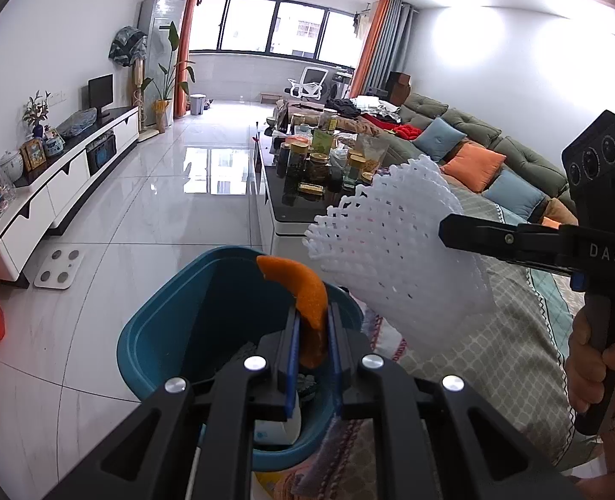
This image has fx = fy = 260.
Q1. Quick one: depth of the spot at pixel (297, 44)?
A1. 344.2 cm

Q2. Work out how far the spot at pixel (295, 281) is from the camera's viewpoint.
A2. 12.9 cm

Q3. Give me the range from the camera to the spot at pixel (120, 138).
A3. 159.8 cm

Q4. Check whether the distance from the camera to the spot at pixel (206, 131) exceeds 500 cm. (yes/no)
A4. no

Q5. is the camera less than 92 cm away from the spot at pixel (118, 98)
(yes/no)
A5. no

